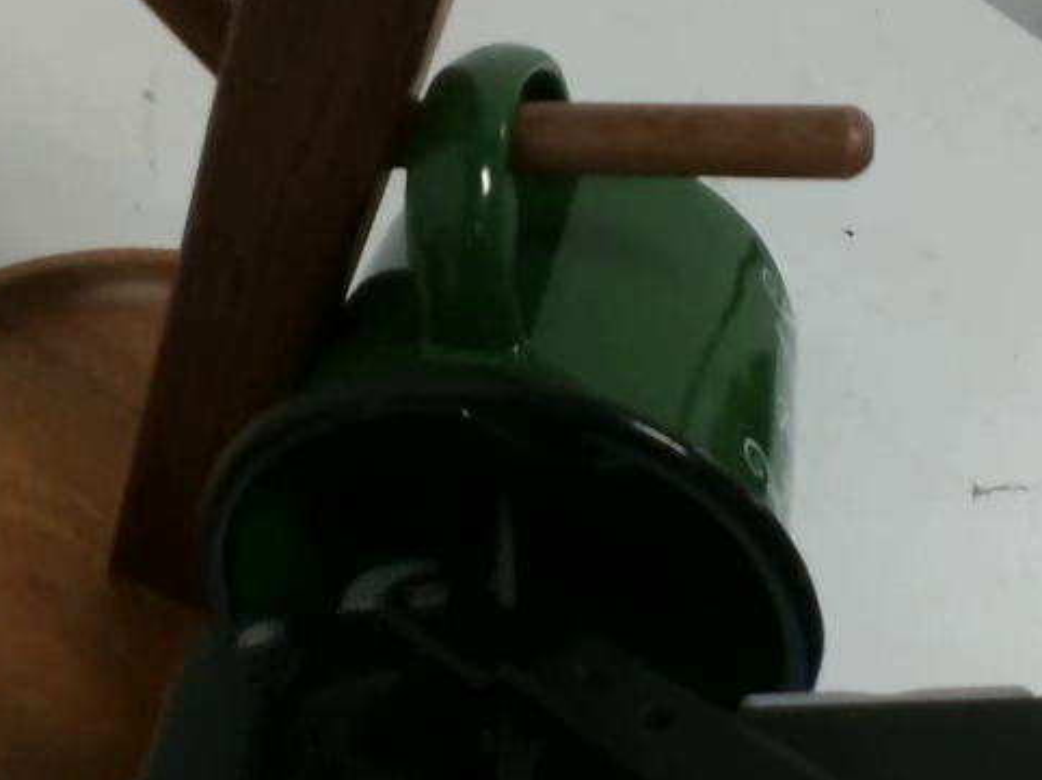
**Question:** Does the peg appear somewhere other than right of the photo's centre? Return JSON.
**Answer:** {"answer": "no"}

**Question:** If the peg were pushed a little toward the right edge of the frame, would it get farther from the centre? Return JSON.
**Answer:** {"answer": "yes"}

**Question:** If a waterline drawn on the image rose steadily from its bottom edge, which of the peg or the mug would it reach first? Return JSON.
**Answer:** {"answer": "the mug"}

